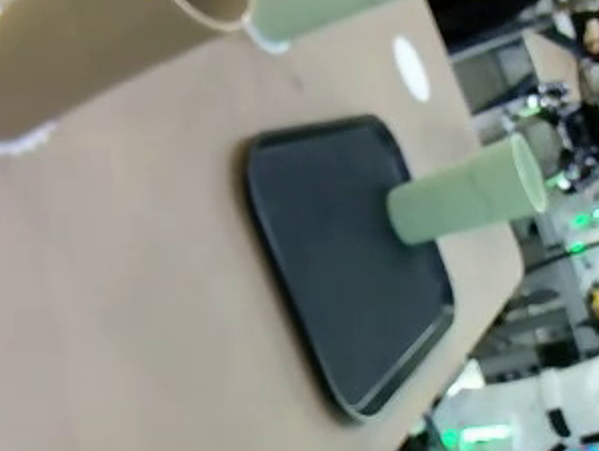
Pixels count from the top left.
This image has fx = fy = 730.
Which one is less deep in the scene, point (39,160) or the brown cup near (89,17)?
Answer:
The brown cup near (89,17) is closer to the camera.
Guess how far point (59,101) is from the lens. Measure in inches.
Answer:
Point (59,101) sits about 14.4 in away.
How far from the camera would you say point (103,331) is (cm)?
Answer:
About 42.2 cm.
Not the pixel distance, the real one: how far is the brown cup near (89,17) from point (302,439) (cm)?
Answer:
Best guess: 35.6 cm.
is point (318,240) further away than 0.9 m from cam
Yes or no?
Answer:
No.
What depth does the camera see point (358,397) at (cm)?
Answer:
63.0 cm or so.
